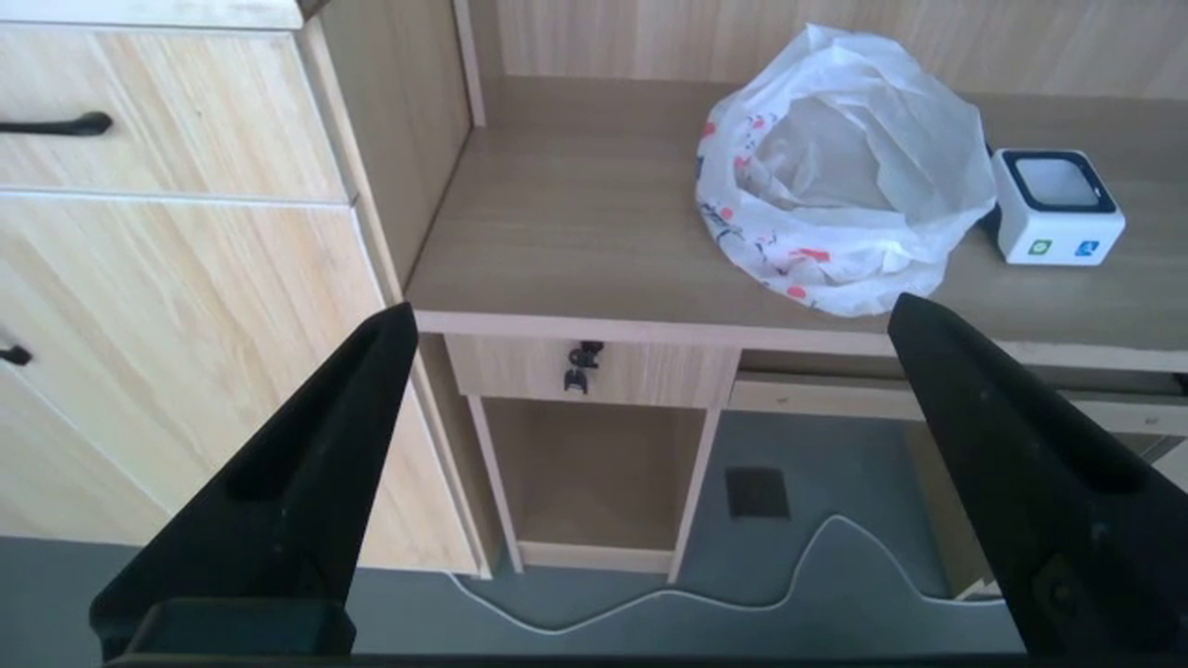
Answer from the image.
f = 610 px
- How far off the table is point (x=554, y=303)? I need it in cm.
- 0.0 cm
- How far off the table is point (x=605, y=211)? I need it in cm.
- 0.0 cm
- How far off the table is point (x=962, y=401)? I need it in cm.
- 32.8 cm
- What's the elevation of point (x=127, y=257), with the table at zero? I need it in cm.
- 4.7 cm
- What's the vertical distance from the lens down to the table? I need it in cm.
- 41.3 cm
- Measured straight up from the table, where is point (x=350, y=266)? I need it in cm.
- 4.8 cm
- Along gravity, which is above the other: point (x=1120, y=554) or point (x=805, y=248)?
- point (x=1120, y=554)
